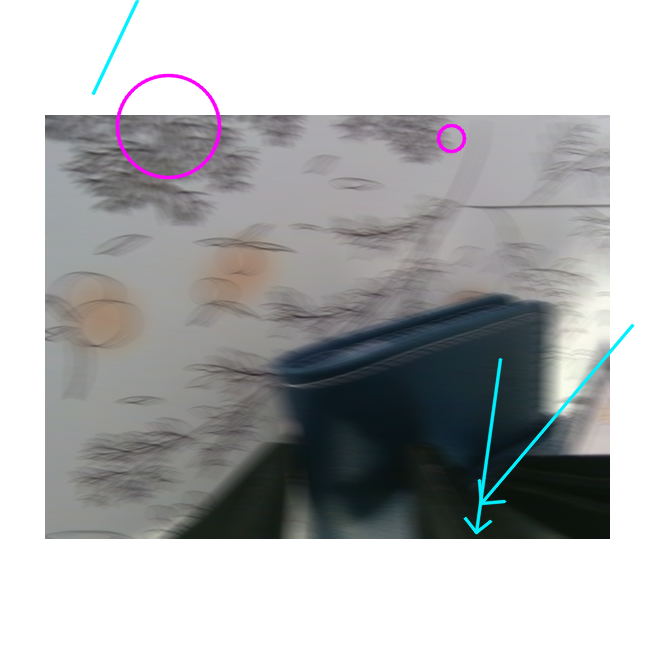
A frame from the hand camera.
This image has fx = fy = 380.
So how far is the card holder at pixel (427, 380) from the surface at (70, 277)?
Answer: 7.7 cm
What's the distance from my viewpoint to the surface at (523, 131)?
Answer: 10.6 cm
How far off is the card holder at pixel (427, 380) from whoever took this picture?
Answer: 8.9 cm
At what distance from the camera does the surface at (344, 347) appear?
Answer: 9.5 cm
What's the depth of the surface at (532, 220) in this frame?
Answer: 11.4 cm
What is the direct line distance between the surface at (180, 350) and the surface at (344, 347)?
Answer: 3.8 cm
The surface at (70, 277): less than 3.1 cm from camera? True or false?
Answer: false
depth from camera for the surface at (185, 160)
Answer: 7.7 cm
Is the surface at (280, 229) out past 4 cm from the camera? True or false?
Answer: true
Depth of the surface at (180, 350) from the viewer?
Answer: 8.4 cm
